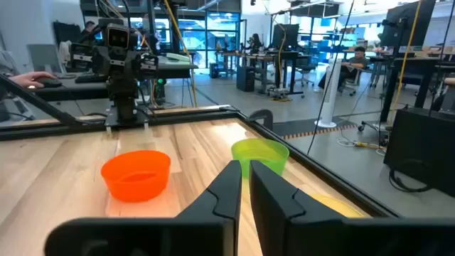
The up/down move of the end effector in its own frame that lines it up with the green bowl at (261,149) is 169 millimetres down.
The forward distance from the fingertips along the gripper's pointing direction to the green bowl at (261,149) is 377 millimetres.
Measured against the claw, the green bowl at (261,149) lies right.
